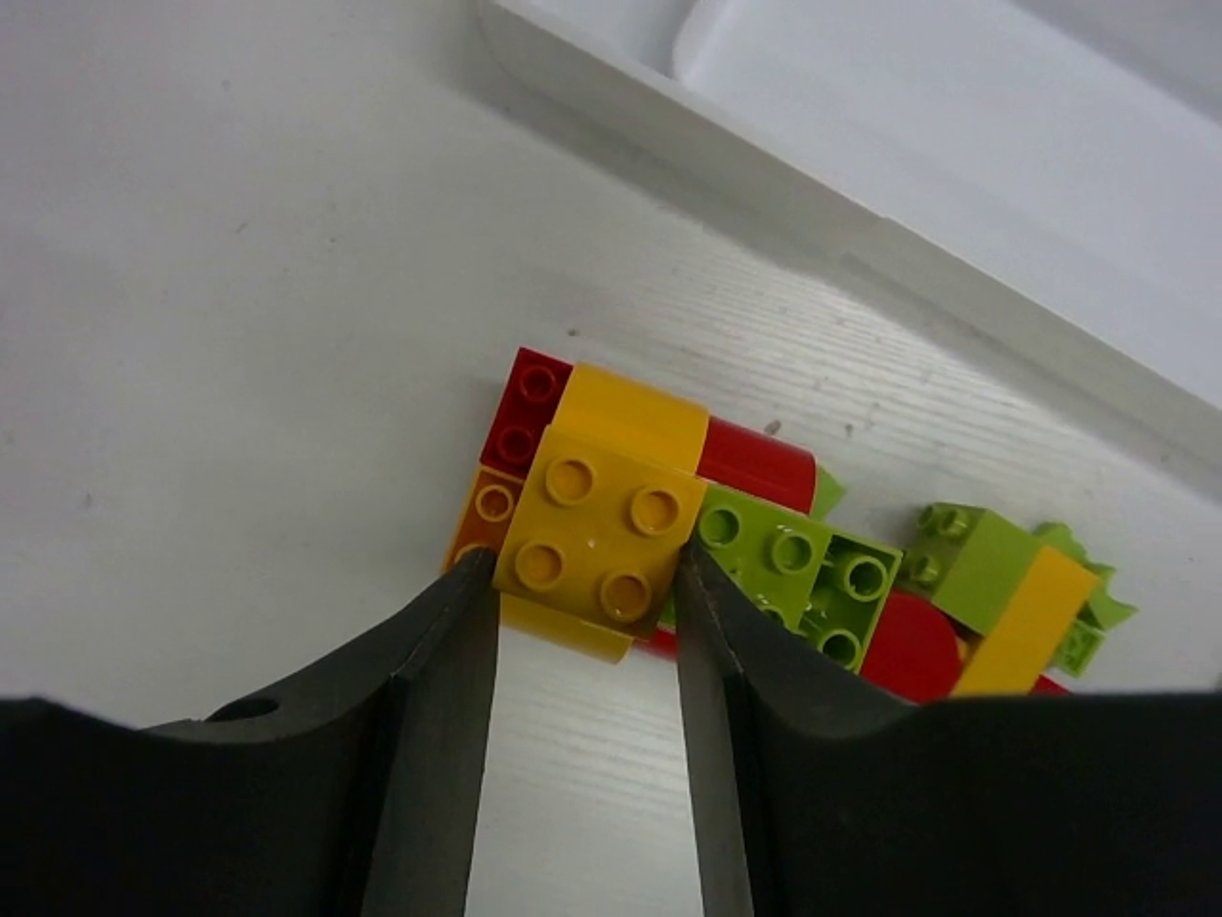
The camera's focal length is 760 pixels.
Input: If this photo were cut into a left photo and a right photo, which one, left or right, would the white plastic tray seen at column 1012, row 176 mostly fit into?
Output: right
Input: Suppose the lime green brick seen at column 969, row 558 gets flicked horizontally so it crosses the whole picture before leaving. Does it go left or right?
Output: left
